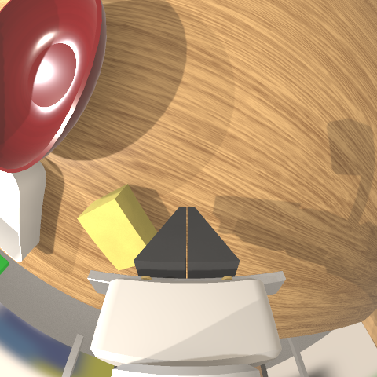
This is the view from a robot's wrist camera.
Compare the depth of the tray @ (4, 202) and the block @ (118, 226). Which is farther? The tray.
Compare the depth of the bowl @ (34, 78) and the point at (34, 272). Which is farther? The point at (34, 272).
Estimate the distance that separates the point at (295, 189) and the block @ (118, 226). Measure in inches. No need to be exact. 7in.
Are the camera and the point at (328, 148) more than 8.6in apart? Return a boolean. False
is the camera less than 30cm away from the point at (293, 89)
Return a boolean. True
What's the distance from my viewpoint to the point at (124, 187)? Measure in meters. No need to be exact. 0.15m.
